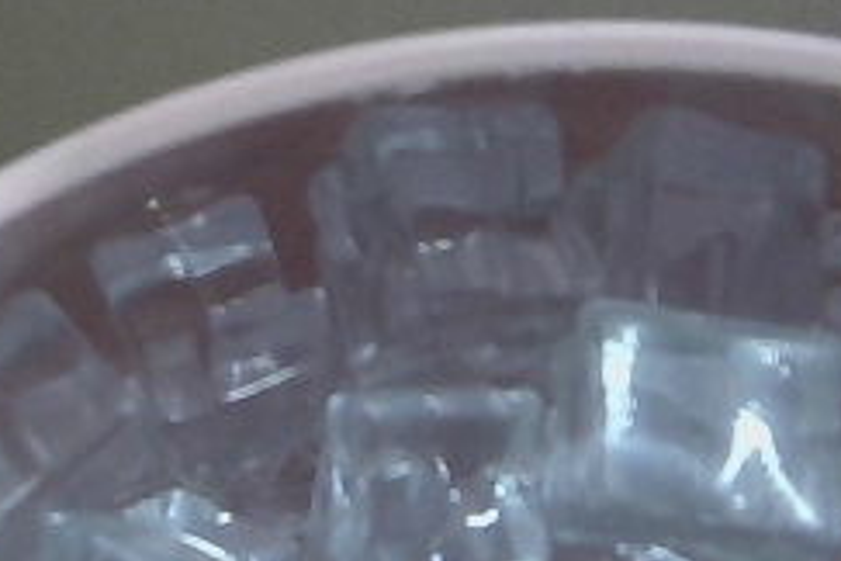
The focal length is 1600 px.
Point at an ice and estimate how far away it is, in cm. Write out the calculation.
Location: (690, 420)
Endpoints: (691, 526), (700, 315)
Size in pixels = sqrt((700 - 691)^2 + (526 - 315)^2) = 211 px
Real size ≈ 2.1 cm
Depth = focal length * real size / size in pixels = 1600 * 2.1 / 211 = 15.9 cm
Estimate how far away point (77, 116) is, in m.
0.22
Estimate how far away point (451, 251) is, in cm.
16.5
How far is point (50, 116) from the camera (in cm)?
22.3
